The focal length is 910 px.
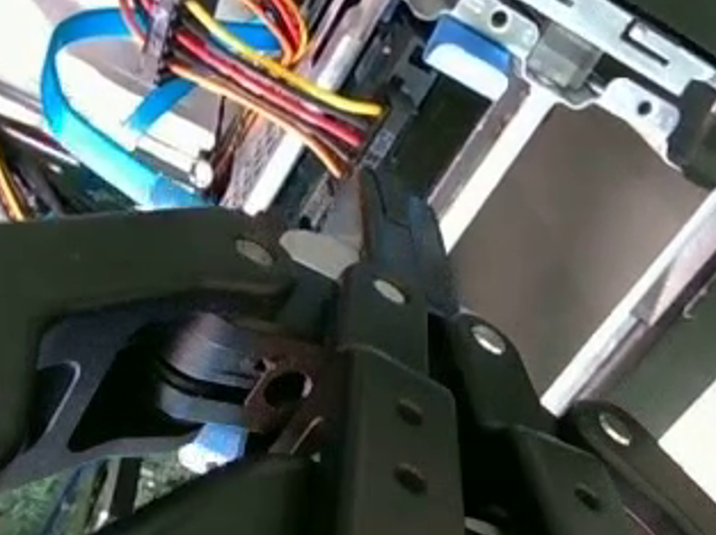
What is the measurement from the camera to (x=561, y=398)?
20.5 centimetres

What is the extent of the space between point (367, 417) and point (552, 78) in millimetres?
113

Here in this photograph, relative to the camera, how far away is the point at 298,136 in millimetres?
182

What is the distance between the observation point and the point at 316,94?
177 millimetres

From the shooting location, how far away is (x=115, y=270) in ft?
0.32

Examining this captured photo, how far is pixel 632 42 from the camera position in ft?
0.55

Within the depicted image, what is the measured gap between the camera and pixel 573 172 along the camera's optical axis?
29.0 cm

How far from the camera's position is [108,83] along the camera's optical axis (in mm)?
306

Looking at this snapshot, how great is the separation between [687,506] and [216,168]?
0.598 ft

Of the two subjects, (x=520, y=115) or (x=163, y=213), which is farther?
(x=520, y=115)

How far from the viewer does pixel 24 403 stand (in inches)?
2.97

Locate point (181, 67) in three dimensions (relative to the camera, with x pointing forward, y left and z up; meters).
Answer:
(0.183, 0.036, 0.041)

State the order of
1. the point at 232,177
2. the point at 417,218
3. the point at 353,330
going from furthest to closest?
the point at 232,177 > the point at 417,218 > the point at 353,330

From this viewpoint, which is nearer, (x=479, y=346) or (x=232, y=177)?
(x=479, y=346)

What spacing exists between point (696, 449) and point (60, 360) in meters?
0.41

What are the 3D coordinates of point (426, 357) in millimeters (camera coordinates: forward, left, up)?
(115, -9, -11)

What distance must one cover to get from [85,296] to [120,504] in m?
0.27

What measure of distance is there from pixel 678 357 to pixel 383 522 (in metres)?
0.13

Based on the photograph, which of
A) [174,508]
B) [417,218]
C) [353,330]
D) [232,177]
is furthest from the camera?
[232,177]

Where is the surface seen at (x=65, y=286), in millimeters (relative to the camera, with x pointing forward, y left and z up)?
(91, 30, -2)

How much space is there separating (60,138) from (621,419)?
0.11 metres

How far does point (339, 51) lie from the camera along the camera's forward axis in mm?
187

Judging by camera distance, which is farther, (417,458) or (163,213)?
(163,213)
